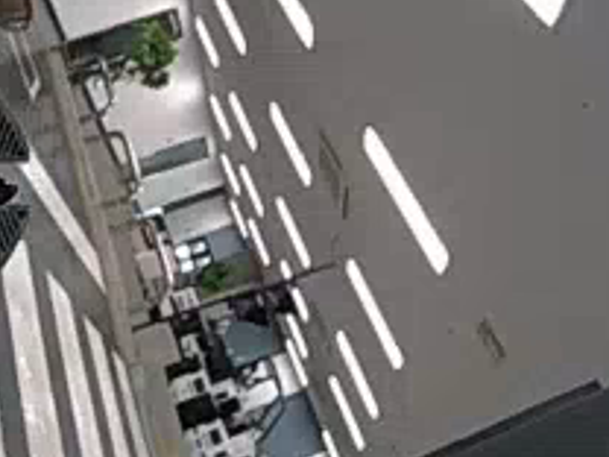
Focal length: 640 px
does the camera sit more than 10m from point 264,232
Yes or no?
No.
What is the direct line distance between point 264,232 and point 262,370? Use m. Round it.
1.8m.
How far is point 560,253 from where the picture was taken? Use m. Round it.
3.3m.
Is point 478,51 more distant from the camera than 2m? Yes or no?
Yes.
